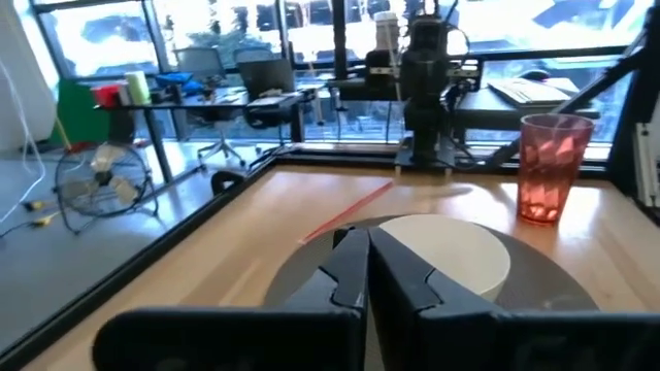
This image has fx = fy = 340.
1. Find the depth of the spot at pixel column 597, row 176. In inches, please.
Around 25.9 in.
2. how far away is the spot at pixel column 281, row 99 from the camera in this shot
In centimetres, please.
The depth is 260.1 cm.
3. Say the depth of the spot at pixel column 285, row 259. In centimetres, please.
I'd say 49.6 cm.
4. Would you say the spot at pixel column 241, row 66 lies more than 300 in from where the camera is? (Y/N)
N
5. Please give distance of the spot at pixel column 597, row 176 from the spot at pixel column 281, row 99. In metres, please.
The distance is about 2.259 m.
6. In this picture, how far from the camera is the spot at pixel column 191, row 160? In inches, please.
It's about 149.1 in away.
